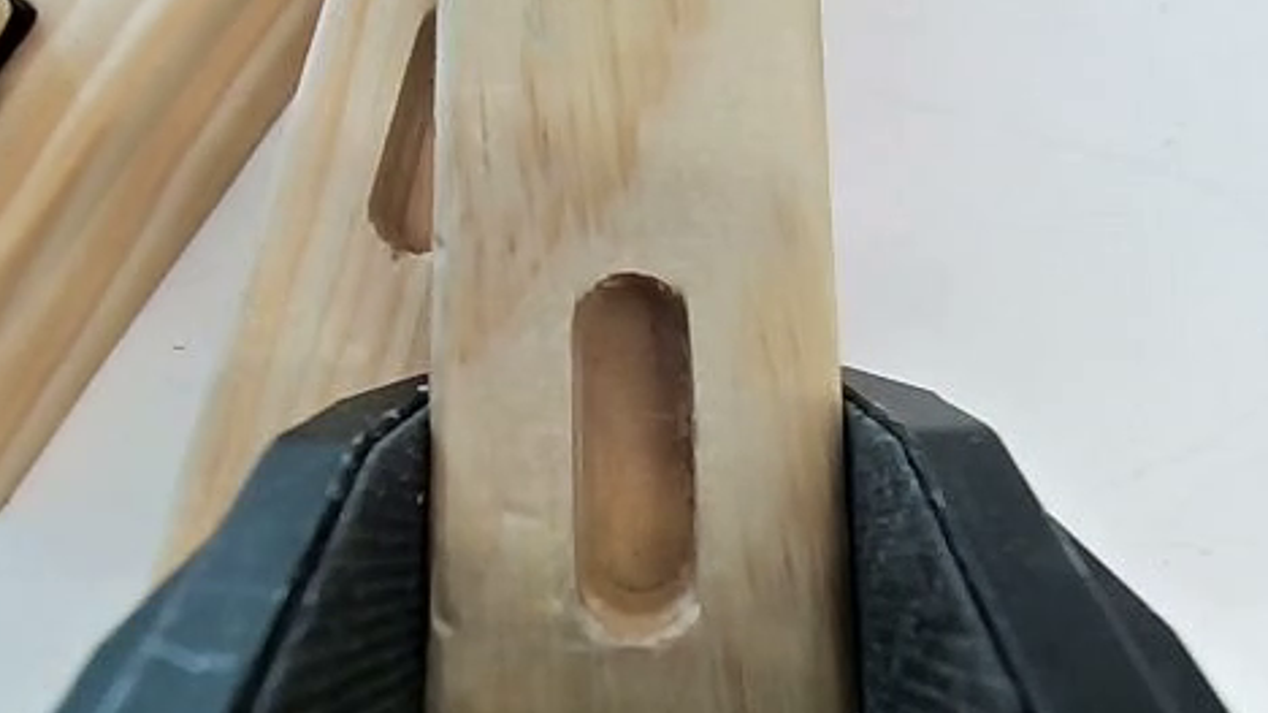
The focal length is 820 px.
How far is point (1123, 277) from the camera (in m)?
0.12
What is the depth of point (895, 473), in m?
0.07
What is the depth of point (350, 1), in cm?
11.8
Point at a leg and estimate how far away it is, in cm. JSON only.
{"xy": [635, 14], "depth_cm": 9.1}
